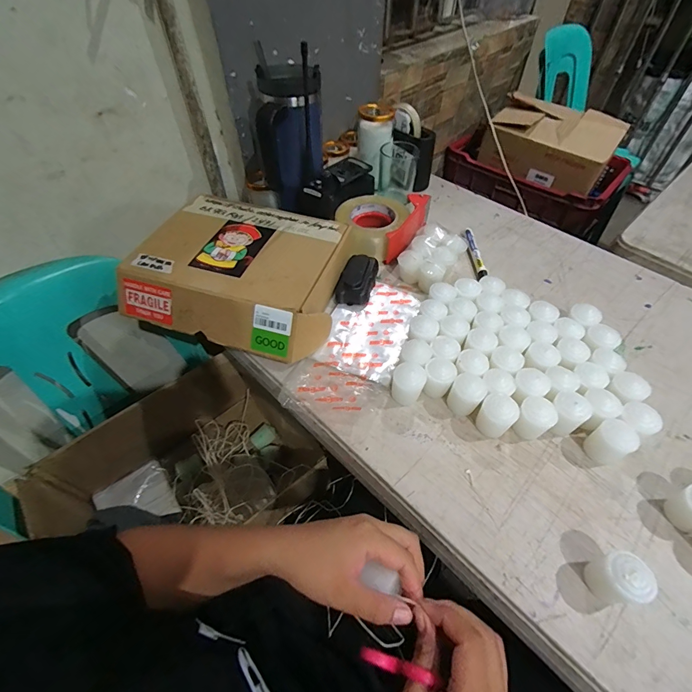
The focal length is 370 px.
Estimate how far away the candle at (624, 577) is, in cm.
32.1
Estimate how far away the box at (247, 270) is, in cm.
53.2
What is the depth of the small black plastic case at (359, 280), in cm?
56.9
